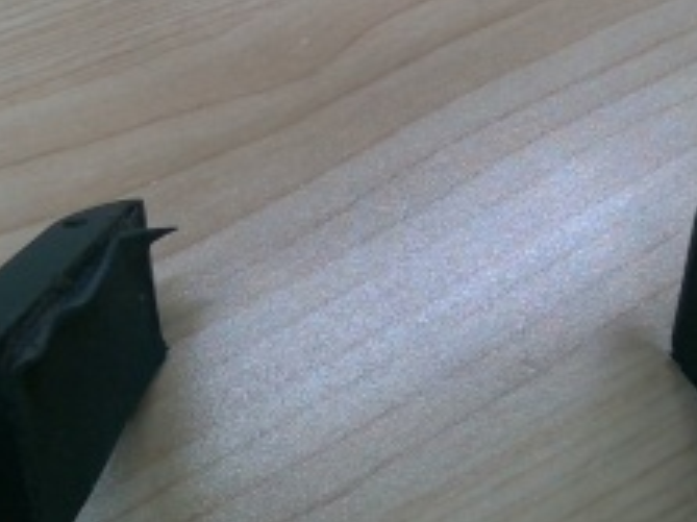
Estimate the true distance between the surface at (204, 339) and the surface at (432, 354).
0.035 m
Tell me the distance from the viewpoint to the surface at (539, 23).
0.132 m
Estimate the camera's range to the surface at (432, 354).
0.104 m
